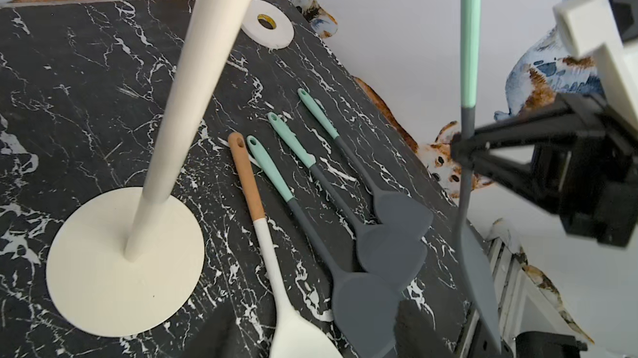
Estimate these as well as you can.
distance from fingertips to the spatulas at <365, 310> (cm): 35.2
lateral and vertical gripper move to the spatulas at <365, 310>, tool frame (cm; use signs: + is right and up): [5.9, -27.8]
